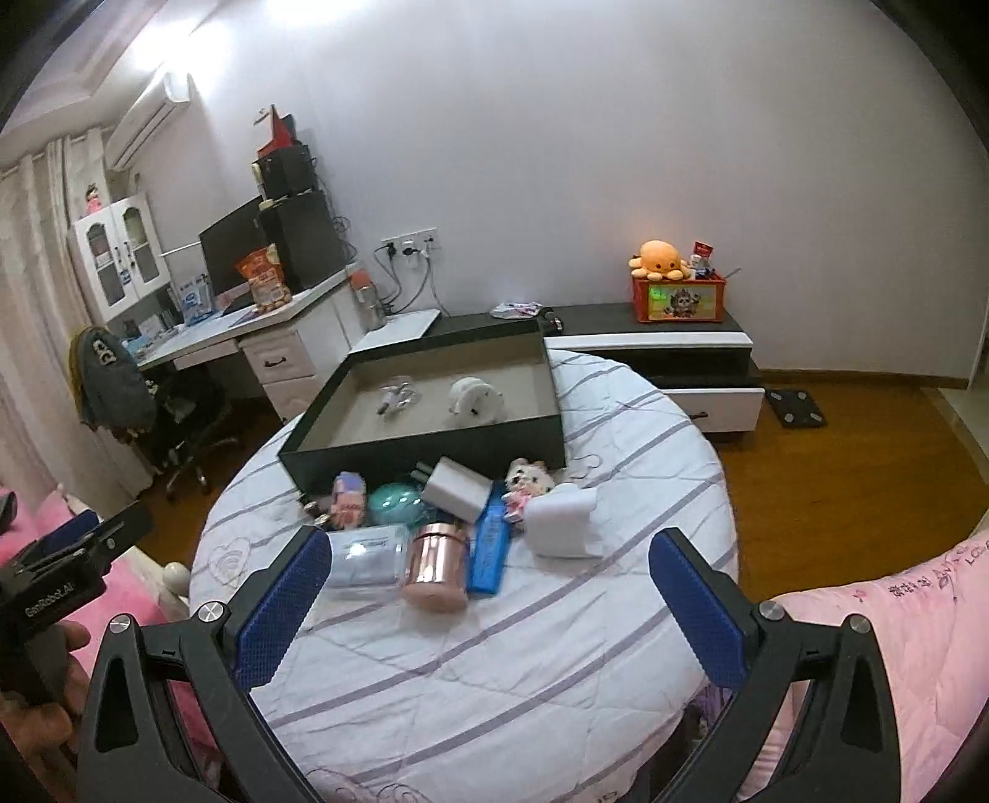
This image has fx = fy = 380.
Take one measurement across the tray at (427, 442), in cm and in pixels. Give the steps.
True span ≈ 29.4 cm
Opposite edges: (306, 413), (555, 389)
Apparent span = √((555 - 306)² + (413 - 389)²) = 250 px
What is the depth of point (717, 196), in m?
1.043
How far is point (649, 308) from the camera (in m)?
1.183
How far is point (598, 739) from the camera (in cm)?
15.6
